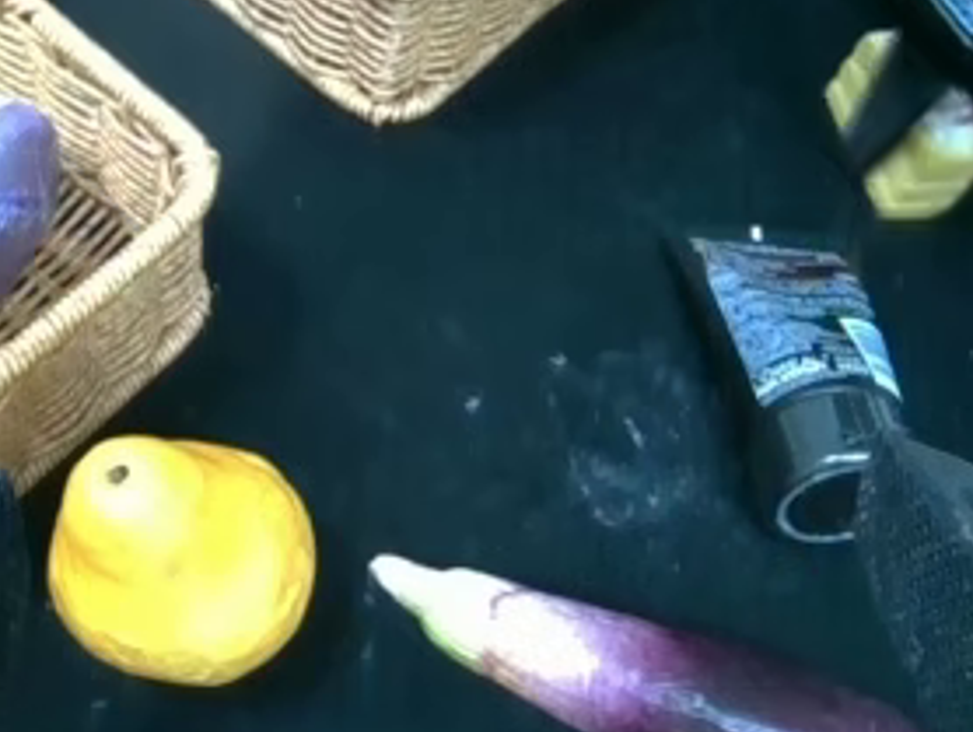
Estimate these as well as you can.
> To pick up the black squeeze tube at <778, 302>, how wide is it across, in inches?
2.0
